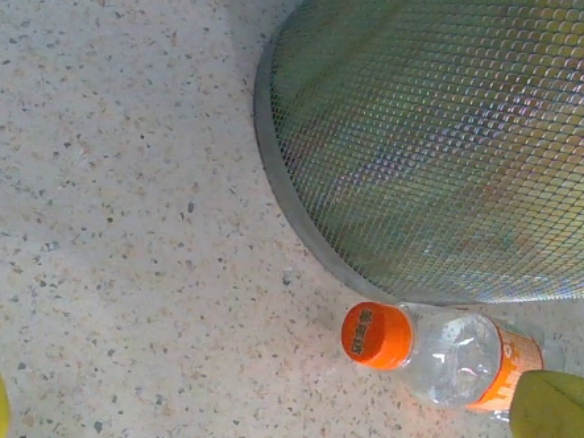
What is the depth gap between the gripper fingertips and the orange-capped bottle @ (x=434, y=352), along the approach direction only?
Around 0.130m to go.
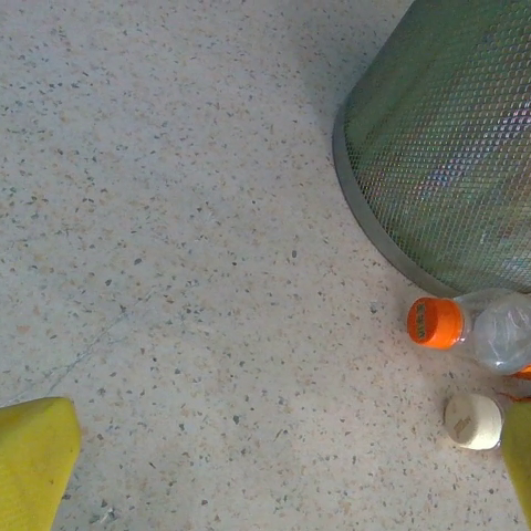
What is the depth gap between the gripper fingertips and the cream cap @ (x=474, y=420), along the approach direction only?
Around 0.118m to go.
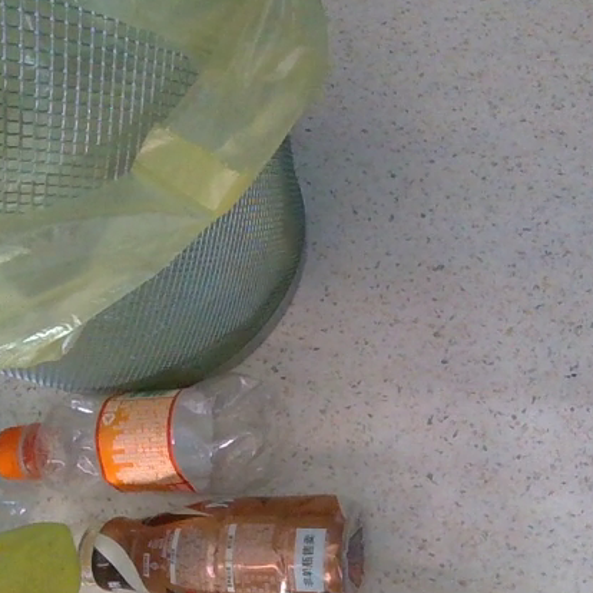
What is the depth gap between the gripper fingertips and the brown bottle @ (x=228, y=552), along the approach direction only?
Around 0.120m to go.
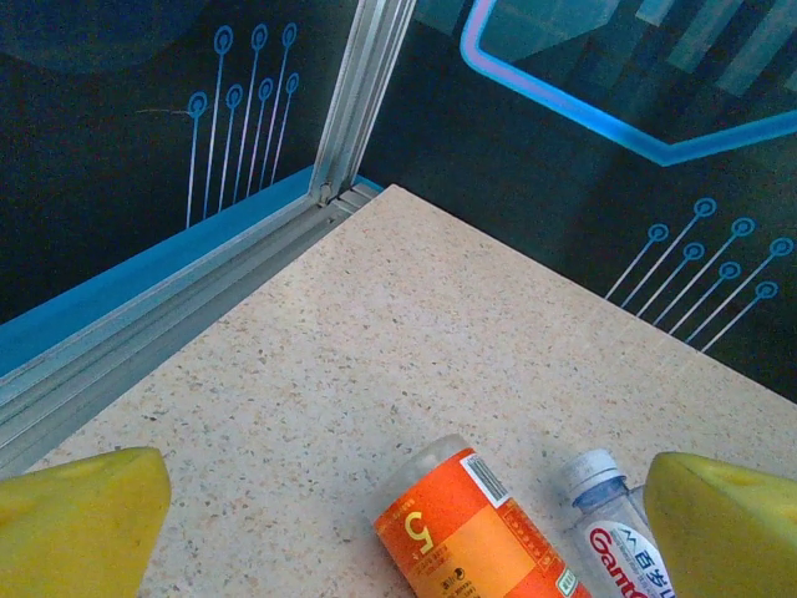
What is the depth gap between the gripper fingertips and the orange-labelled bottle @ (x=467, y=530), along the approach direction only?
Around 0.058m to go.
